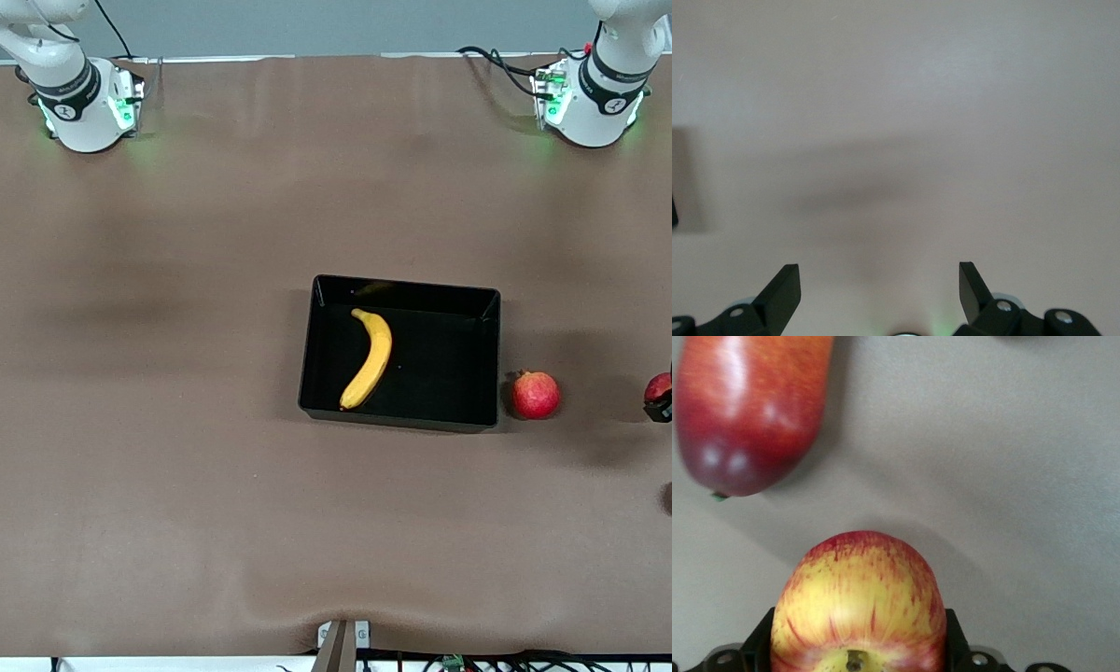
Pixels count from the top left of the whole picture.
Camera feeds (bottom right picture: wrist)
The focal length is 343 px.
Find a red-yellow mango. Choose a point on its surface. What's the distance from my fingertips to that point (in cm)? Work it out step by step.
Where the fingertips would meet: pixel (861, 633), depth ~ 16.4 cm
Red-yellow mango: pixel (753, 387), depth ~ 13.5 cm
Ahead = object depth - fingertip depth = 13.5 - 16.4 = -2.9 cm
Right of the fingertips ~ -4.1 cm
Down from the fingertips ~ -10.9 cm
Distance = sqrt(ahead**2 + right**2 + down**2) = sqrt((-2.9)**2 + (-4.1)**2 + (-10.9)**2) = 12.0 cm
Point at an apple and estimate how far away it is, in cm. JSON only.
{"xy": [859, 623], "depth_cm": 10.8}
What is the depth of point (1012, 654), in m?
0.214
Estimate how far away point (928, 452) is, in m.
0.187
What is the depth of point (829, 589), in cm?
11.3
